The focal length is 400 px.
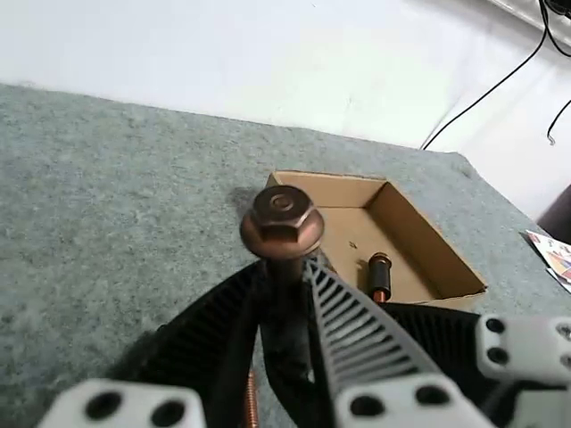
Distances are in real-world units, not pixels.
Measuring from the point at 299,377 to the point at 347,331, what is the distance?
0.036 m

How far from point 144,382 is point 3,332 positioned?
0.553 ft

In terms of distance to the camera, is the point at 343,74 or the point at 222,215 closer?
the point at 222,215

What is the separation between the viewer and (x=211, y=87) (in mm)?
494

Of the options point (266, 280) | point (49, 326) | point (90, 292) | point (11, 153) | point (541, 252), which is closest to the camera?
point (266, 280)

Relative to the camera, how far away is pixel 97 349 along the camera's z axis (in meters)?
0.216

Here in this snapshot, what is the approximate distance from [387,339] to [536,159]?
1.141 metres

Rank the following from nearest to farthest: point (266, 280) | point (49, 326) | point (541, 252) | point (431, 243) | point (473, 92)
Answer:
point (266, 280), point (49, 326), point (431, 243), point (541, 252), point (473, 92)

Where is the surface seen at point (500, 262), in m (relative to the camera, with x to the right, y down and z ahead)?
(0.246, 0.055, 0.461)

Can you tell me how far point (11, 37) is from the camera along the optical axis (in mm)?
367

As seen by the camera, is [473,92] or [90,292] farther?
[473,92]

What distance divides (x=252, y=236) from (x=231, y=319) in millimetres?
22

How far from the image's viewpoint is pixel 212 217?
333mm

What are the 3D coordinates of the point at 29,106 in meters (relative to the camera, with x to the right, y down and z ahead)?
(-0.224, -0.095, 0.353)

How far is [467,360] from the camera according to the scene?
113 millimetres

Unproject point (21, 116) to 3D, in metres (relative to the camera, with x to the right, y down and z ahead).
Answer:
(-0.222, -0.082, 0.338)

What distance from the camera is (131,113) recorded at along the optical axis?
405mm

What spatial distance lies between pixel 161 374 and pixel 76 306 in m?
0.173

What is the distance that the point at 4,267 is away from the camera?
0.757ft

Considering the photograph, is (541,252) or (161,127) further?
(541,252)

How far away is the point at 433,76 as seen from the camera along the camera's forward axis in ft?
2.175

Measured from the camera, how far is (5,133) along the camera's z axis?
1.035 ft

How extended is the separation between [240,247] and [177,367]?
231mm
